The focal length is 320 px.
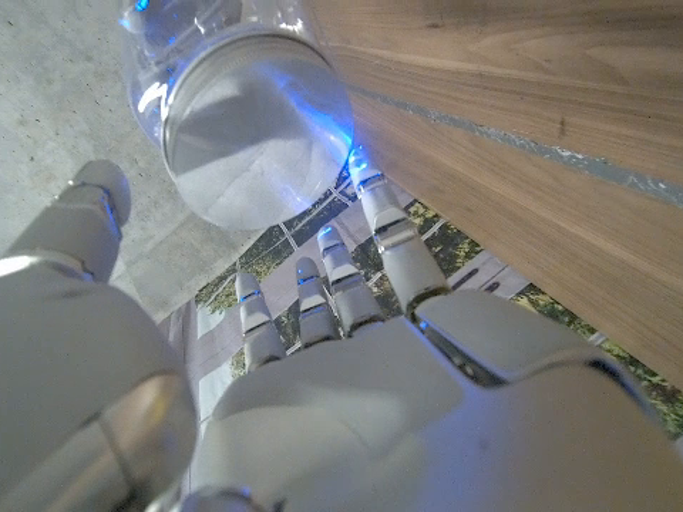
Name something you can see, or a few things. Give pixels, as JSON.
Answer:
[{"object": "round lid", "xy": [251, 130]}]

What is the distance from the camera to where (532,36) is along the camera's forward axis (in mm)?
298

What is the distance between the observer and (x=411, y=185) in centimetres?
76.7

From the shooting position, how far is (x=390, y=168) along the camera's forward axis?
0.822m

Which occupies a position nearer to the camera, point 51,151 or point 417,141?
point 417,141

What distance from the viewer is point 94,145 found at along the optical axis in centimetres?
77.8

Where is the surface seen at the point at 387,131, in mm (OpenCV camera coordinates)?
(93, -241, 694)

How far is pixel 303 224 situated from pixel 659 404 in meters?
0.787

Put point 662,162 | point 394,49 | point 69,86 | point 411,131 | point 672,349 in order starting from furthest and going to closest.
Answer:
point 69,86 > point 411,131 > point 394,49 > point 672,349 > point 662,162

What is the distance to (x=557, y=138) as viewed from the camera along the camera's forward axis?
1.122 ft

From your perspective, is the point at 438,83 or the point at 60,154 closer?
the point at 438,83

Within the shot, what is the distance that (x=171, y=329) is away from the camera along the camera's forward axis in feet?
3.225

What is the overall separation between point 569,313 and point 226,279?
2.864 feet

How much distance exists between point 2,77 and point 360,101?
2.648 ft

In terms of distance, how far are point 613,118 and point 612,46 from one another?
0.054 meters

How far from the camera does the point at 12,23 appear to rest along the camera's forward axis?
24.28 inches

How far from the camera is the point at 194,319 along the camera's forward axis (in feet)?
3.148

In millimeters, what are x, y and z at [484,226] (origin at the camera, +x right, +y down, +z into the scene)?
(244, -46, 586)
